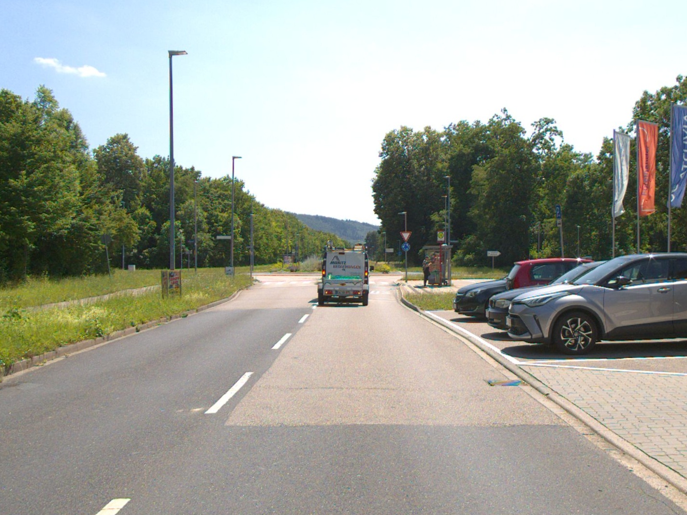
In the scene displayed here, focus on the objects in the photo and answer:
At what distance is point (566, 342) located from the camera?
40.6 ft

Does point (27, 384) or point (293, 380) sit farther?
point (27, 384)

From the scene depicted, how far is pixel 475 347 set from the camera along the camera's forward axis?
1426cm

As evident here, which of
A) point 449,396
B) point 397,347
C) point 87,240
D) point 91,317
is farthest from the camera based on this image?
point 87,240

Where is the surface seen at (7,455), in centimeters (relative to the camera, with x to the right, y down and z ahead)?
(-273, 154, 643)

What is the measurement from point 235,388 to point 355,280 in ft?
62.9

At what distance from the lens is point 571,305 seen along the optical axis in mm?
12318

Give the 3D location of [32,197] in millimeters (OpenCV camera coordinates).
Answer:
(-15266, -2786, 38867)

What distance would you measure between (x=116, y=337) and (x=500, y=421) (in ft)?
37.0

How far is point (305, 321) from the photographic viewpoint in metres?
20.6

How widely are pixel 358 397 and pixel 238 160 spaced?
4783 centimetres

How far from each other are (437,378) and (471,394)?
1.33 meters

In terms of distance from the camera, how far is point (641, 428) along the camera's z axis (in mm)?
7176

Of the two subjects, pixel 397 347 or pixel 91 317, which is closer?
pixel 397 347

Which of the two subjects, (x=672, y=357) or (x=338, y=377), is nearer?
(x=338, y=377)

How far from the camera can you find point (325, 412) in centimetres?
809

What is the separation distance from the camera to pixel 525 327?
41.9 feet

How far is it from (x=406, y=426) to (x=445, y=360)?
17.4 ft

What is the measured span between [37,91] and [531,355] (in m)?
37.6

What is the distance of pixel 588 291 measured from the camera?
1241 cm

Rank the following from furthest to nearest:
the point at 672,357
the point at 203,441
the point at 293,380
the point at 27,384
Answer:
the point at 672,357, the point at 27,384, the point at 293,380, the point at 203,441

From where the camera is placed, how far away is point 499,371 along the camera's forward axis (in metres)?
11.2

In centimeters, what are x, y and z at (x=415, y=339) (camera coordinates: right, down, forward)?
(146, 158, 1584)
